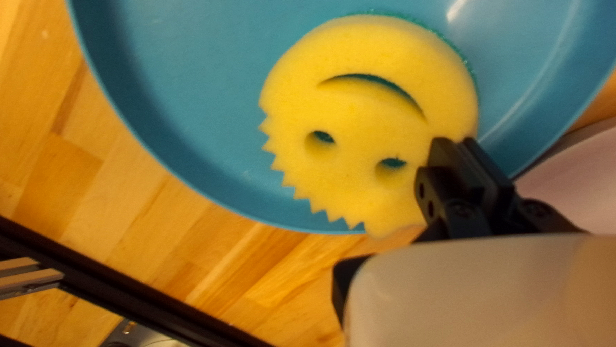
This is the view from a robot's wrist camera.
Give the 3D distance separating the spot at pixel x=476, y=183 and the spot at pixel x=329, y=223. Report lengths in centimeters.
Straight line: 12.0 centimeters.
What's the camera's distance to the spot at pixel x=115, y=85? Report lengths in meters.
I'd say 0.182 meters.
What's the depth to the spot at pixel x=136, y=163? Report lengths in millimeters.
Estimated at 232 millimeters.
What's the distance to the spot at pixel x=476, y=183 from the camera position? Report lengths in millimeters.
Its depth is about 119 millimeters.
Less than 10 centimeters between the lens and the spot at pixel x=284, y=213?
No
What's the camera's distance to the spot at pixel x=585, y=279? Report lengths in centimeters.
I'd estimate 7.0 centimeters.
